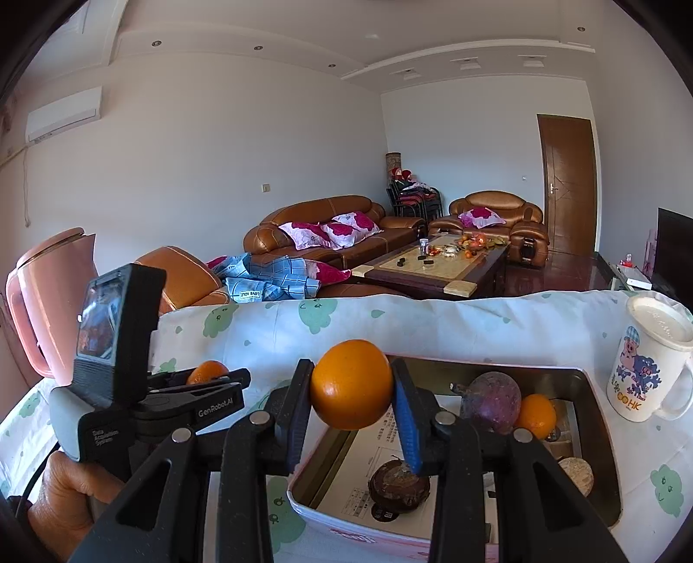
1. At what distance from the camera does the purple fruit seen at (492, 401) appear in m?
Along the camera's viewing axis, the purple fruit seen at (492, 401) is 0.16 m out.
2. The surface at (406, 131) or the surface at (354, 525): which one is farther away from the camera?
Comparing how far the surface at (406, 131) and the surface at (354, 525) are from the camera, the farther is the surface at (406, 131).
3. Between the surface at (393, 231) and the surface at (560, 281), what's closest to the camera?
The nearer to the camera, of the surface at (393, 231) and the surface at (560, 281), is the surface at (560, 281).
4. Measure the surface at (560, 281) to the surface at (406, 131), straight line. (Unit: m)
Between the surface at (560, 281) and the surface at (406, 131), the distance is 3.35 m.
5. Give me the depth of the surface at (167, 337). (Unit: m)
Looking through the camera, the surface at (167, 337) is about 0.31 m away.
